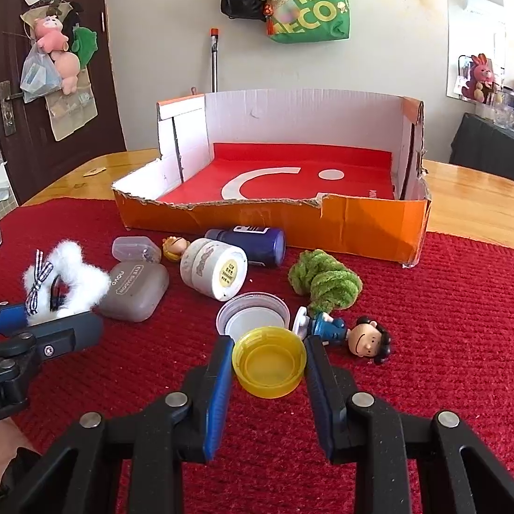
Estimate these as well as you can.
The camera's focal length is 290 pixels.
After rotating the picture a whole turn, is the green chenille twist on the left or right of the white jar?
right
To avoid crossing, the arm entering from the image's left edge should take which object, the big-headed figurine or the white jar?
the white jar
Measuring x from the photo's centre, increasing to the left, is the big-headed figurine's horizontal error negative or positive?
negative
